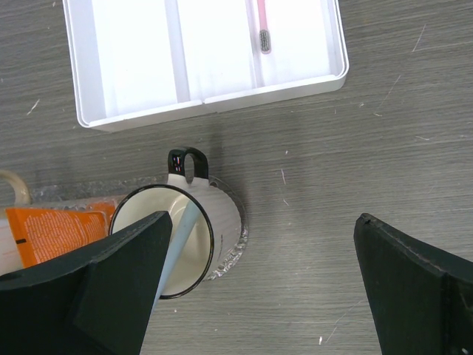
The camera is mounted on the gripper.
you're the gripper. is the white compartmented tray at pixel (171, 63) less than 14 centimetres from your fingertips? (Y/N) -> N
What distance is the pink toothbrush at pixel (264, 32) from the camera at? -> 32.6 centimetres
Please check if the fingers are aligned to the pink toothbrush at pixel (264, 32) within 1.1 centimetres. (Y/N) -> N
